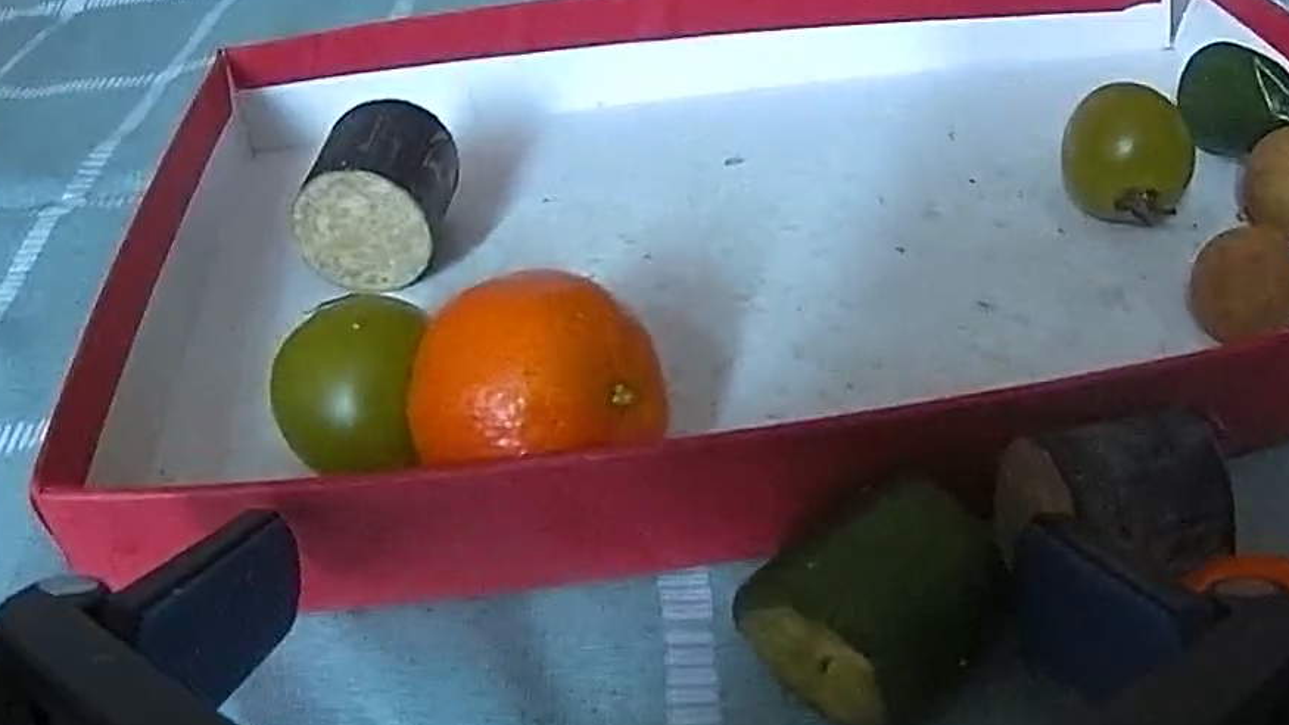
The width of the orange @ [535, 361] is 1.5 inches.
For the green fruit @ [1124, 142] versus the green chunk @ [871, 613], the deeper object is the green fruit.
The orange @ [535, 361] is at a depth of 6.5 inches.
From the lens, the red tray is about 11.8 inches away.
